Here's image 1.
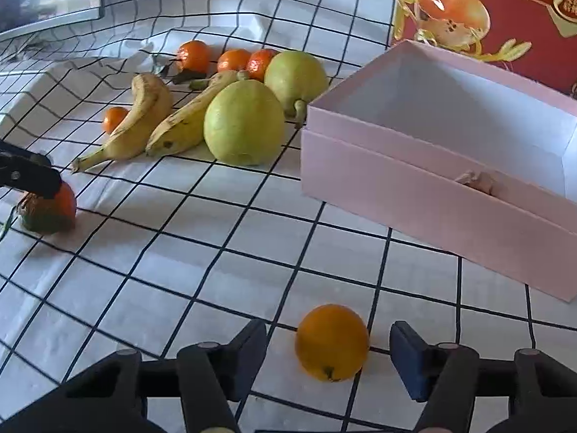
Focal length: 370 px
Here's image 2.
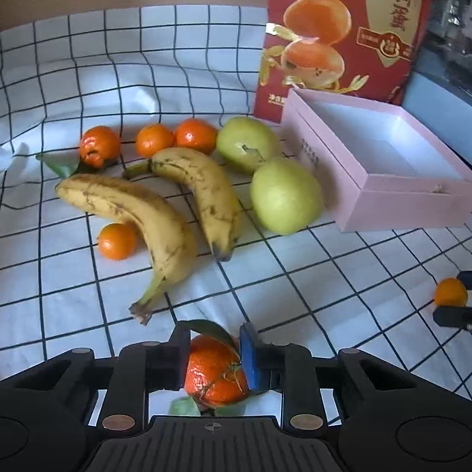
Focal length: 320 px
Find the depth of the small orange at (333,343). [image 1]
15.0cm
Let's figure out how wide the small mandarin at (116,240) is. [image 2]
3.0cm
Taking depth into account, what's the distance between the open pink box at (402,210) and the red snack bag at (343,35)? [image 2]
24.8cm
